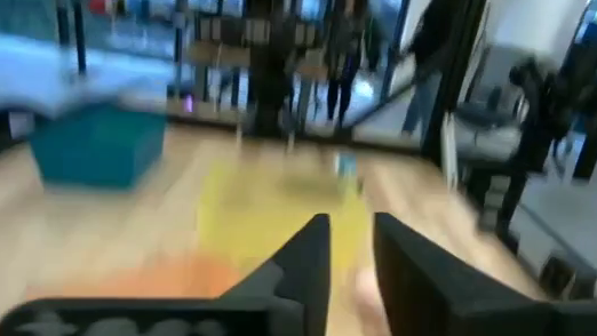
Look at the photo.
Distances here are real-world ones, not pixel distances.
Input: Checking: how far is pixel 22,30 from pixel 146,295? Answer in a sentence.
Output: A string stretched from pixel 22,30 to pixel 146,295 would measure 507.0 centimeters.
Input: So is pixel 532,122 further from the camera than 170 centimeters, would you say?
Output: No
Input: I'd like the distance from the camera to pixel 591,225. Answer in a sentence.
Output: Looking through the camera, pixel 591,225 is about 227.2 centimeters away.
